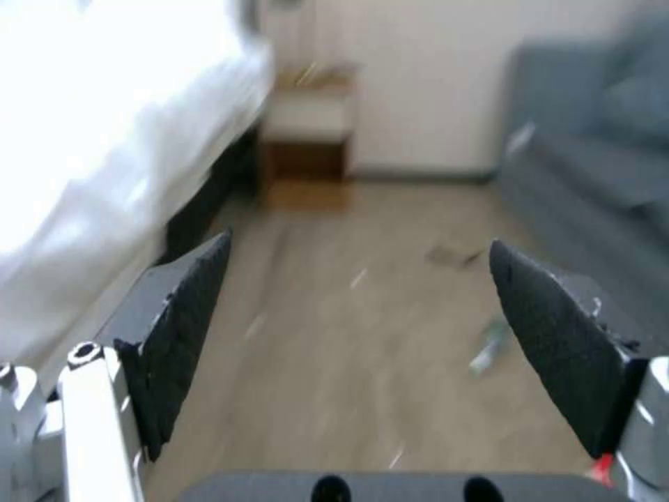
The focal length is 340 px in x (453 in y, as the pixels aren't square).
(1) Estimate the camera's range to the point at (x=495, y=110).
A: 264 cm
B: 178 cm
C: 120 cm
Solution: B
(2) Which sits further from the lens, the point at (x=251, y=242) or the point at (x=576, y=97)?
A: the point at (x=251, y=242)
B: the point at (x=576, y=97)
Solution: B
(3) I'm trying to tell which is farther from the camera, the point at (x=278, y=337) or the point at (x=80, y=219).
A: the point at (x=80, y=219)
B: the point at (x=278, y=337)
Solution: B
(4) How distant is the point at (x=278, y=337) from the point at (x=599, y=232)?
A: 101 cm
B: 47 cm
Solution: A
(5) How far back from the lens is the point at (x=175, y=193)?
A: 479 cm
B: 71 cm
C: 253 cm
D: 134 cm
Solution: B
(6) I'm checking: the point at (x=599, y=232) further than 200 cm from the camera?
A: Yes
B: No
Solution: B
